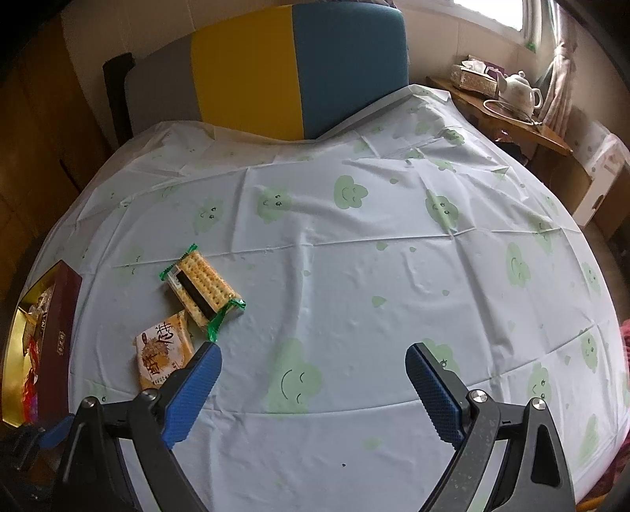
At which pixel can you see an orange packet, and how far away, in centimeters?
(163, 355), 17.7 centimeters

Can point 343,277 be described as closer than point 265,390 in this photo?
No

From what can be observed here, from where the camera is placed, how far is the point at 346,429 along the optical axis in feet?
0.51

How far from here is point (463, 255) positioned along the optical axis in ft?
0.76

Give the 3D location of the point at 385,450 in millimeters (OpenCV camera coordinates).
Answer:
(56, 134, 143)

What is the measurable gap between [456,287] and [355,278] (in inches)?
4.15

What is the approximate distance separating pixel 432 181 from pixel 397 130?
0.38 meters

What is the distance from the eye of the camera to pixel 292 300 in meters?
0.22

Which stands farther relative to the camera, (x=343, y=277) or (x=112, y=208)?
(x=112, y=208)

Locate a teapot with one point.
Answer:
(516, 93)

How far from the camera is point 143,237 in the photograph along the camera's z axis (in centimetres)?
28.9

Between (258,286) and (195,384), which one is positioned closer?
(195,384)

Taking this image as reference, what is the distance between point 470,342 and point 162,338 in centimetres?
28.2

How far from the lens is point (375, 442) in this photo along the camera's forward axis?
0.15 metres

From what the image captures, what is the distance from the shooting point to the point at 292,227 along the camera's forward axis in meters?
0.27

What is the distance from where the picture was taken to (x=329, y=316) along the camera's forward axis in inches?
8.32

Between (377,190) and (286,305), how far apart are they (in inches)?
7.54

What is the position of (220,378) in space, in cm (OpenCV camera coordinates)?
(-8.0, 9.0, 18.5)

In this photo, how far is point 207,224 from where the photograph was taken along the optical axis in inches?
11.39
